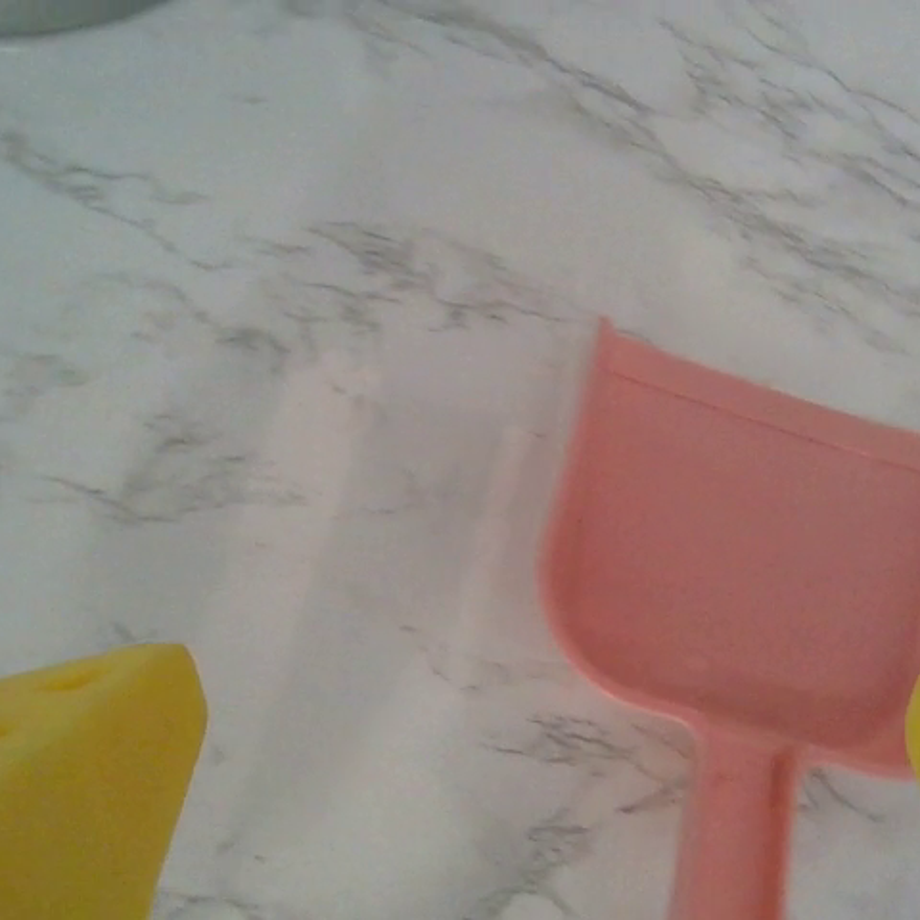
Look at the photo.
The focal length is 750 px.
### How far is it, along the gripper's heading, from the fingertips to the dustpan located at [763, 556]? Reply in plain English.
134 mm in the pointing direction.

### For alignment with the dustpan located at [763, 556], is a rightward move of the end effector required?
yes

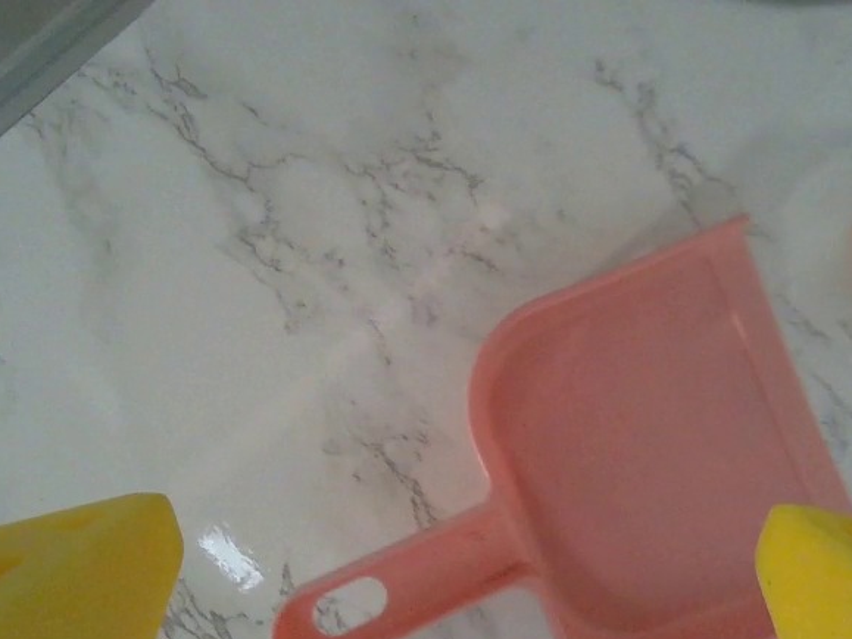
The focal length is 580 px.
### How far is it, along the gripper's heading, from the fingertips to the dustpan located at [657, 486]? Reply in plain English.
97 mm in the pointing direction.

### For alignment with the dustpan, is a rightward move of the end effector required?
yes

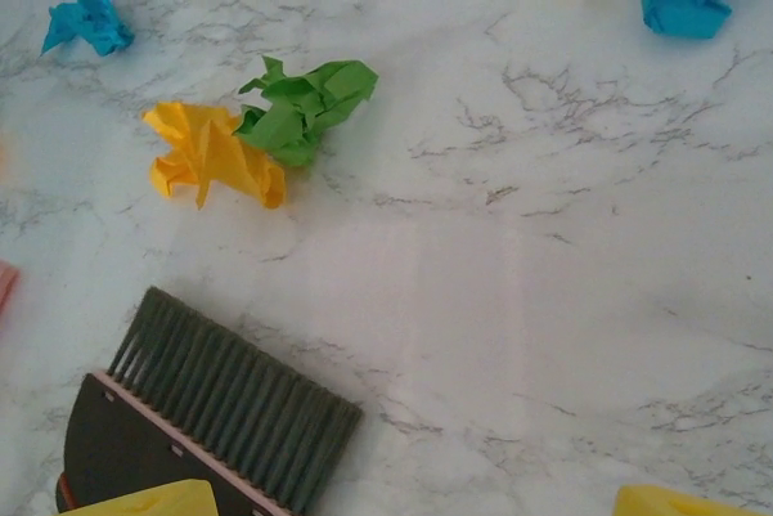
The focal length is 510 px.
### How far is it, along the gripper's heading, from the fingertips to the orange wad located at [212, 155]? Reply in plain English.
199 mm in the pointing direction.

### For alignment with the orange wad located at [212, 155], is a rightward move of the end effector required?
no

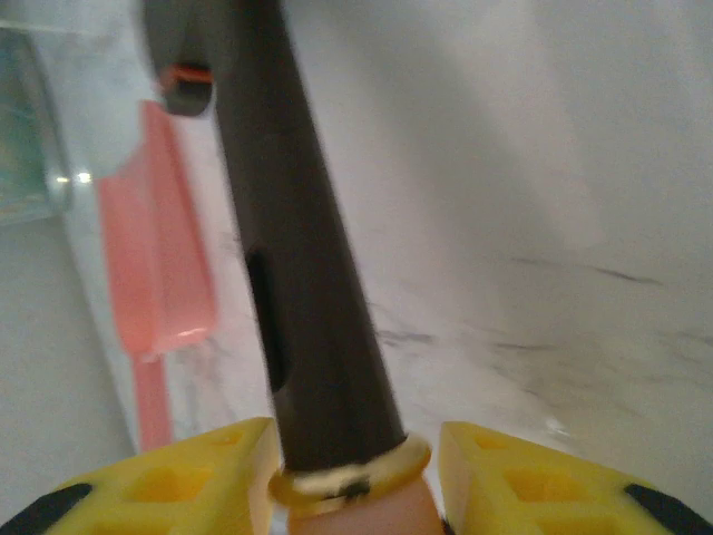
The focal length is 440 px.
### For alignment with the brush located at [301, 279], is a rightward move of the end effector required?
no

